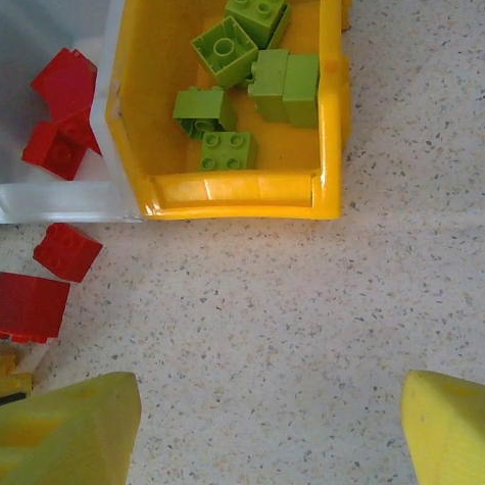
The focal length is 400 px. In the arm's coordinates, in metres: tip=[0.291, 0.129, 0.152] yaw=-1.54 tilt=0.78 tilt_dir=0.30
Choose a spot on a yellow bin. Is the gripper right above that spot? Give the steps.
Yellow bin: at (243, 194)
Where the gripper would land: (332, 373)
Error right in the picture: about -0.039 m
Error up in the picture: about 0.096 m
Picture right, in the arm's axes = (cos(yaw), sin(yaw)) = (cos(-1.54), sin(-1.54)) = (0.031, -1.000)
Picture up, in the arm's axes = (-sin(yaw), cos(yaw)) = (1.000, 0.031)
Move = error right * picture right + error up * picture up = -0.039 * (0.031, -1.000) + 0.096 * (1.000, 0.031) = (0.095, 0.042) m
Goal = tip + move = (0.291, 0.129) + (0.095, 0.042) = (0.386, 0.171) m
Distance to move = sqrt(0.095^2 + 0.042^2) = 0.104 m
Lined up (within 0.02 m)? 0.104 >= 0.02, so no
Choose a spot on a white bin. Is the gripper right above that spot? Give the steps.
White bin: at (49, 199)
Where the gripper would land: (332, 373)
Error right in the picture: about -0.170 m
Error up in the picture: about 0.107 m
Picture right, in the arm's axes = (cos(yaw), sin(yaw)) = (cos(-1.54), sin(-1.54)) = (0.031, -1.000)
Picture up, in the arm's axes = (-sin(yaw), cos(yaw)) = (1.000, 0.031)
Move = error right * picture right + error up * picture up = -0.170 * (0.031, -1.000) + 0.107 * (1.000, 0.031) = (0.102, 0.173) m
Goal = tip + move = (0.291, 0.129) + (0.102, 0.173) = (0.393, 0.302) m
Distance to move = sqrt(0.102^2 + 0.173^2) = 0.201 m
Lined up (within 0.02 m)? 0.201 >= 0.02, so no
